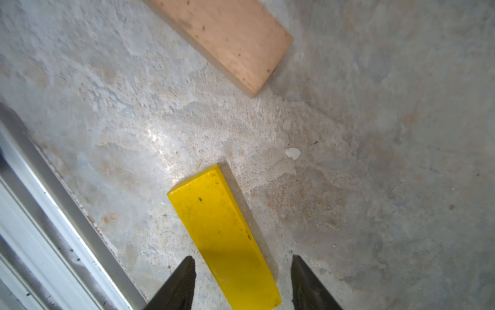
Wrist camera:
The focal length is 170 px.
Still short of the yellow block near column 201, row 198 after the jaws advance 3 cm straight ahead? Reply YES or NO.
=> NO
Test item: indicate whether the yellow block is located left or right of the gripper.
=> For the yellow block, it's left.
